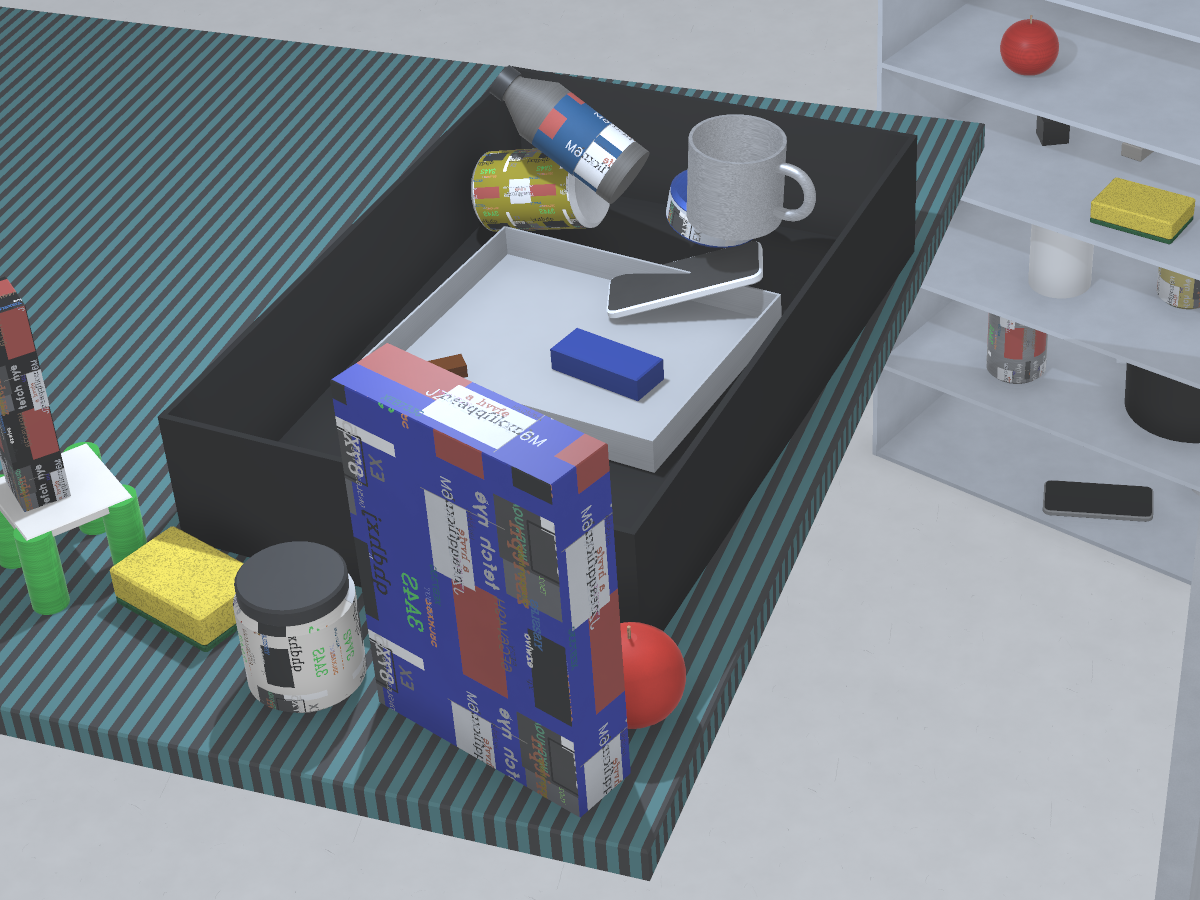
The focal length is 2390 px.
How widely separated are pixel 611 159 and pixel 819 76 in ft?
7.16

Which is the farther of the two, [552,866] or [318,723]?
[552,866]

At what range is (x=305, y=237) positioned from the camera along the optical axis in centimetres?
225.6

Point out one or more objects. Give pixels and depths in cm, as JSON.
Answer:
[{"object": "phone", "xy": [686, 286], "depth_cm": 208.4}, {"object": "tray", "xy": [570, 293], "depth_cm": 214.1}]

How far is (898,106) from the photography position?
118.41 inches

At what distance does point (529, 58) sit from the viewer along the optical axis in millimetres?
4305

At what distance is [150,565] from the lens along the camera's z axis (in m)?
1.82

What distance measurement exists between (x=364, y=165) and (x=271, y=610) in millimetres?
795

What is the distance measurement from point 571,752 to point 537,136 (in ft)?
2.27

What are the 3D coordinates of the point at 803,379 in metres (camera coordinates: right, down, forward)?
(0.166, -0.058, 1.954)

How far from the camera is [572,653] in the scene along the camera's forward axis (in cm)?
154.2

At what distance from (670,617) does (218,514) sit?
365mm

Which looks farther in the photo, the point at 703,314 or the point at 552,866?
the point at 552,866

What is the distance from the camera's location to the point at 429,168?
6.996 ft

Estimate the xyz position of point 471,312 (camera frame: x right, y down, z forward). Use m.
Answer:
(-0.114, -0.122, 2.125)

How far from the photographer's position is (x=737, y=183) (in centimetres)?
201.4

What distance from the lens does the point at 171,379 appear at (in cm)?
207.8

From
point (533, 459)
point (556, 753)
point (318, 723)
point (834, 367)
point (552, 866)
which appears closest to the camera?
point (533, 459)
